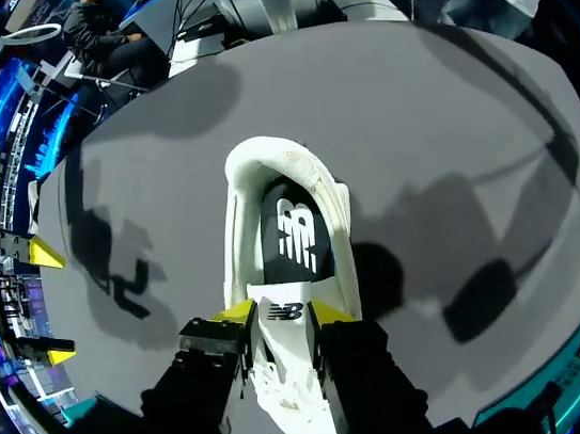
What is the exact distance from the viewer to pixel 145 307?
0.25 meters

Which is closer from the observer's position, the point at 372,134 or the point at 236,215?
the point at 236,215

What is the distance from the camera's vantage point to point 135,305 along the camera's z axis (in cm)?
25.1

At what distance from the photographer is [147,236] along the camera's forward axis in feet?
0.84

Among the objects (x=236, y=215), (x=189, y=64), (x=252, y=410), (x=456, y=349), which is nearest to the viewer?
(x=236, y=215)

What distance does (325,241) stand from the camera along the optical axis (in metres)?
0.17

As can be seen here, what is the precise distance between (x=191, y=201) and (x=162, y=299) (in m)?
0.13

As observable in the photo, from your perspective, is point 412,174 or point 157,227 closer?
point 412,174

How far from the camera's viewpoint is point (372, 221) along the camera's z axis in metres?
0.21

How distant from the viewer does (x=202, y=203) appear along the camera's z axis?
9.57 inches

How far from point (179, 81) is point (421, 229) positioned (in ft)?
1.27

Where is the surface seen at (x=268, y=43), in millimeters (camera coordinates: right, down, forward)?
(-32, -252, 256)

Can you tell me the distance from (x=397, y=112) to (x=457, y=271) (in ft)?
0.60

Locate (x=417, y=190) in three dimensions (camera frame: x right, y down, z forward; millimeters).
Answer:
(127, -27, 201)

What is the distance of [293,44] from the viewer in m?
0.25

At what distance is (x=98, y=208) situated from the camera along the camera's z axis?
0.29 meters

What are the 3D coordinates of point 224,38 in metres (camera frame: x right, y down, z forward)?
(-0.218, -0.592, 0.554)

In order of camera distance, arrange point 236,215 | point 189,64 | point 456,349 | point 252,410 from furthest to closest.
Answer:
point 189,64 → point 252,410 → point 456,349 → point 236,215

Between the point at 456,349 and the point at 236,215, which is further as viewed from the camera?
the point at 456,349

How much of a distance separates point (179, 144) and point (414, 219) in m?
0.29

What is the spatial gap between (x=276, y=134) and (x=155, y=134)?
0.19m

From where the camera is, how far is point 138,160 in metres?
0.27

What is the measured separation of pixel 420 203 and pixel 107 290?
0.46 metres
